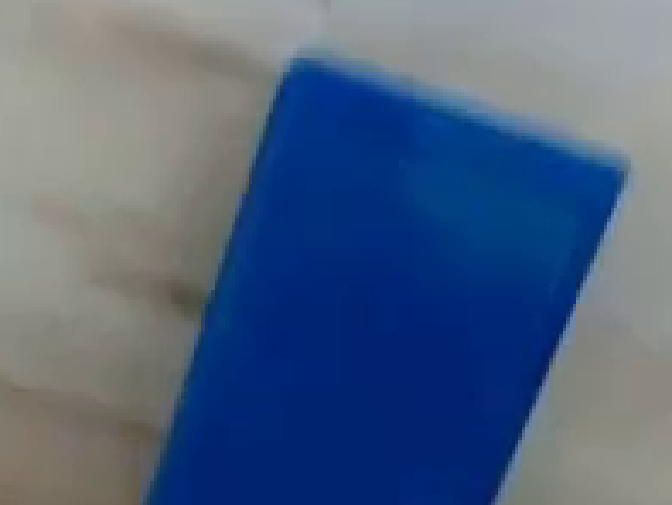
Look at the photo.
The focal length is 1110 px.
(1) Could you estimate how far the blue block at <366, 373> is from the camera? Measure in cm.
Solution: Somewhere near 11.4 centimeters.
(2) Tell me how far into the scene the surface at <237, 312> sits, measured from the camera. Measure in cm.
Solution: The depth is 11.2 centimeters.
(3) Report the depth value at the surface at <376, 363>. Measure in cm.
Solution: Roughly 11.4 centimeters.
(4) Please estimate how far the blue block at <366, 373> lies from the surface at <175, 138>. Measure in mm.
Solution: Somewhere around 34 millimeters.
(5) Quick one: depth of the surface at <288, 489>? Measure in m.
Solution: Looks like 0.115 meters.
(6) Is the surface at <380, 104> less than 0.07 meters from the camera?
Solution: nope
